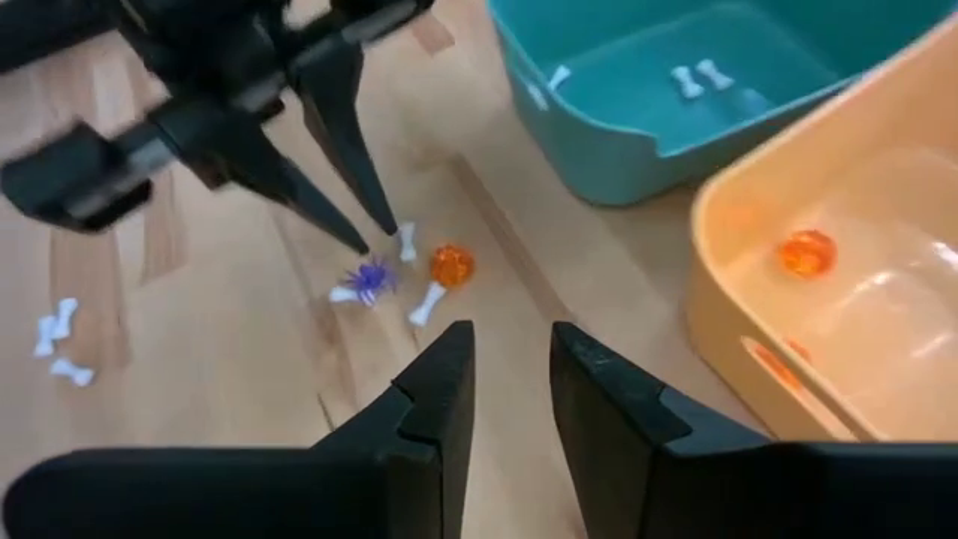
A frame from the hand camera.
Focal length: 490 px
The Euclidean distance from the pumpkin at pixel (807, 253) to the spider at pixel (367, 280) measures 9 inches.
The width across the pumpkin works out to 1 inch.
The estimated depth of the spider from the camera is 11 inches.
